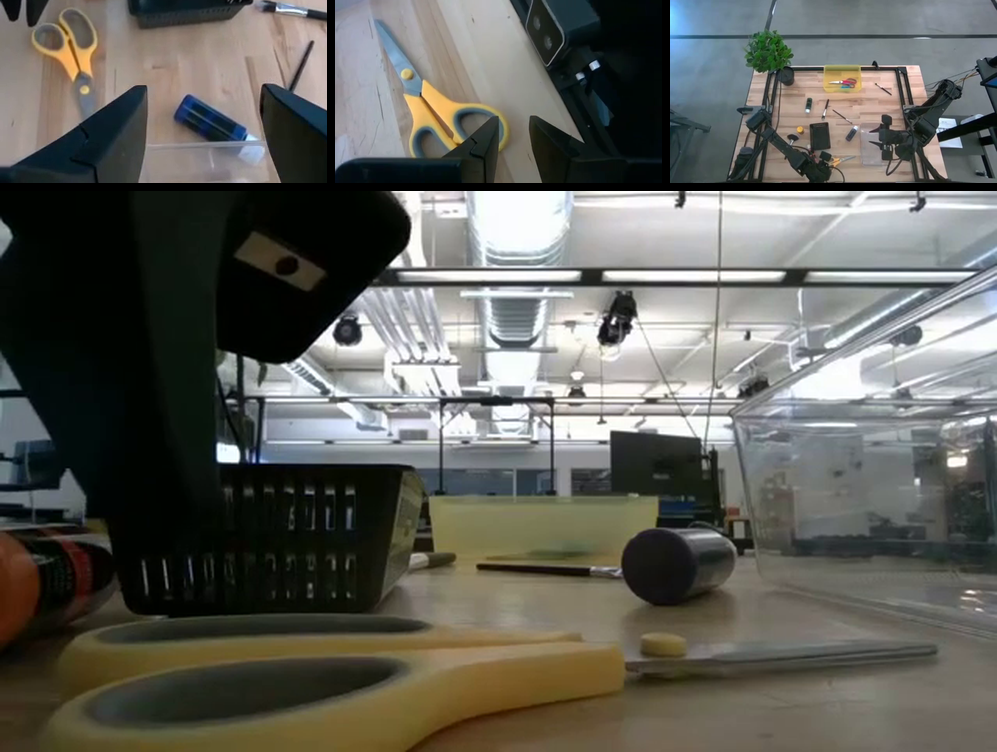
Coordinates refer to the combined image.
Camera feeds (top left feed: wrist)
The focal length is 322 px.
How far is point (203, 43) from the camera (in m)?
0.423
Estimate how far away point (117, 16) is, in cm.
43.0
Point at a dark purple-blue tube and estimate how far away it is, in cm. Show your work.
Pixel: (210, 117)
Edges: (178, 105), (240, 140)
Apparent size = √((240 - 178)² + (140 - 105)²) = 71 px
Physical size ≈ 7.4 cm
Depth = focal length · physical size / apparent size = 322 · 7.4 / 71 = 33.6 cm
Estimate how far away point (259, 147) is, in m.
0.330
